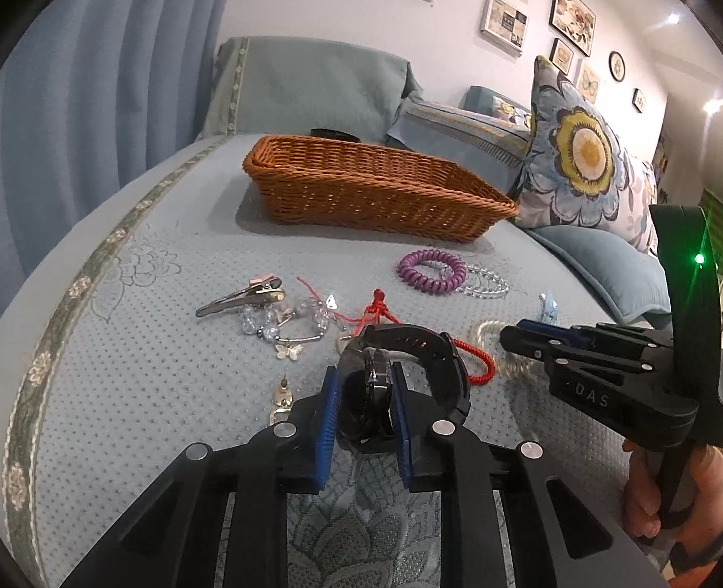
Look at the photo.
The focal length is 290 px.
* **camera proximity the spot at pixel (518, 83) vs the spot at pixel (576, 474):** spot at pixel (576, 474)
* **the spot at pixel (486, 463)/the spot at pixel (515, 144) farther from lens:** spot at pixel (515, 144)
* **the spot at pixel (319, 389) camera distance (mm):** 138
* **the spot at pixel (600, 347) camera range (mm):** 149
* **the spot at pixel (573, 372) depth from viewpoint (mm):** 103
